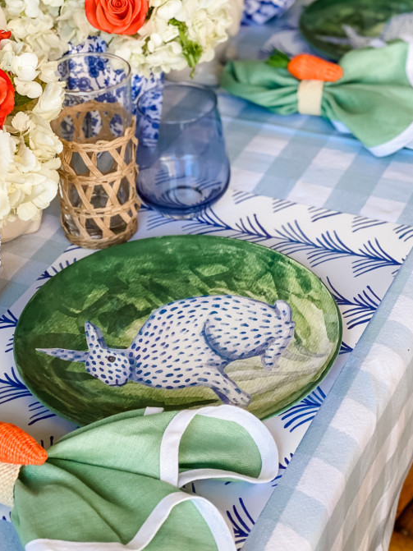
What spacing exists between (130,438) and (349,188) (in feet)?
1.63

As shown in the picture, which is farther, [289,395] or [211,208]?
[211,208]

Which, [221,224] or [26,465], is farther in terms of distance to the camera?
[221,224]

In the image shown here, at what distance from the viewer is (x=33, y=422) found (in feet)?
2.50

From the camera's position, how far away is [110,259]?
0.91m

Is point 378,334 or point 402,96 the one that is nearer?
point 378,334

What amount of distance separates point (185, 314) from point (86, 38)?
0.37 metres

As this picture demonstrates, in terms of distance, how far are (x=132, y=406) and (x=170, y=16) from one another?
44cm

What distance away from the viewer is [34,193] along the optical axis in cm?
79

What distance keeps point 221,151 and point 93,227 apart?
6.8 inches

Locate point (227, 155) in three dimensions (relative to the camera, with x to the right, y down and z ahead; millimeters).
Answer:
(28, -156, 1070)

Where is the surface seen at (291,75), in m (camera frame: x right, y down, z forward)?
(0.12, -0.28, 1.15)

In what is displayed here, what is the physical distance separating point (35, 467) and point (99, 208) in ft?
1.13

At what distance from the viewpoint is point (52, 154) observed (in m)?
0.79

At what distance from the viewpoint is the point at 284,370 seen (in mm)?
791

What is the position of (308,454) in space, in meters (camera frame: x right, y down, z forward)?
(0.09, 0.15, 0.72)

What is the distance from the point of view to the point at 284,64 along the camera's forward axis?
1.18 metres

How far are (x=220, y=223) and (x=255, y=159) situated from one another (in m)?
0.15

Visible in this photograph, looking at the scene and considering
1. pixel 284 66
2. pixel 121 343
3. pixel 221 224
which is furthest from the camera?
pixel 284 66

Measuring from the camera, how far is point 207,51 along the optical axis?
3.27 ft

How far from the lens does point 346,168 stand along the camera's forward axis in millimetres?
1071

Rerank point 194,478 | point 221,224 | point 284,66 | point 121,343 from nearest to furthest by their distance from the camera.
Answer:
point 194,478, point 121,343, point 221,224, point 284,66

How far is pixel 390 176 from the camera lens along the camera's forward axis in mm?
1052
